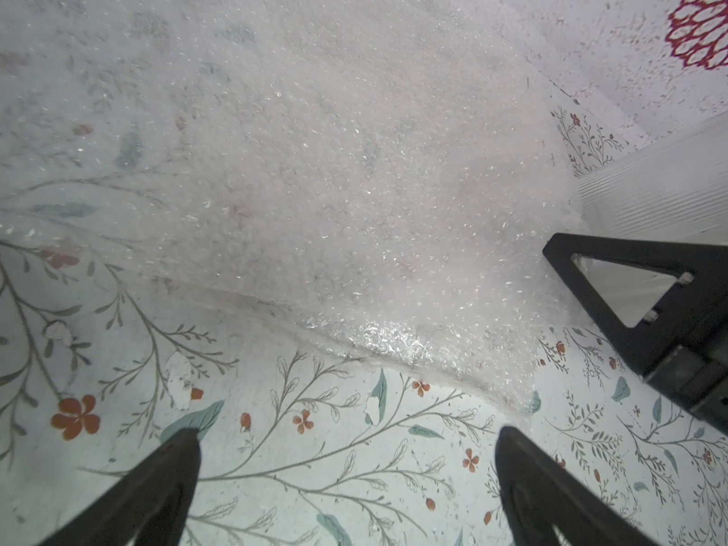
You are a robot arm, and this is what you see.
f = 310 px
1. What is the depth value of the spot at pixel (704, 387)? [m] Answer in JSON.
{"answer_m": 0.133}
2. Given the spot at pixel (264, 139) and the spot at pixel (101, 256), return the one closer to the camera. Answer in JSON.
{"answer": "spot at pixel (101, 256)"}
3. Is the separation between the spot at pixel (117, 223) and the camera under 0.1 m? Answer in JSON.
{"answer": false}
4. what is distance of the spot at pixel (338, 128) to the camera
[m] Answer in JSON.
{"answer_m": 0.232}
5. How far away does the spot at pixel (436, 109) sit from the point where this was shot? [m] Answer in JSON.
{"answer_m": 0.279}
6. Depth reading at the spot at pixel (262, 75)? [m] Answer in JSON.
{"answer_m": 0.217}
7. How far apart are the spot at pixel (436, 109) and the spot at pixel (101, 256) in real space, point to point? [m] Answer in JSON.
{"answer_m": 0.272}
